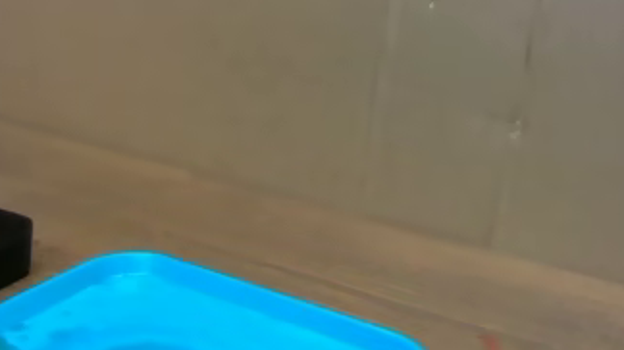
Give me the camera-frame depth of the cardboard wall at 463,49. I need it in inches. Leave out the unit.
24.1
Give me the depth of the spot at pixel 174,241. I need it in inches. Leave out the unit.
23.7
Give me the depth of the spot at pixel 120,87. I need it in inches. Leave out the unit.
33.2
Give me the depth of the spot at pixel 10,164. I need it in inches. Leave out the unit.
30.9
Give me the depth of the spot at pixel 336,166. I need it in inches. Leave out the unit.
27.8
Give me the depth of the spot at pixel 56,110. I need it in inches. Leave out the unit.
36.1
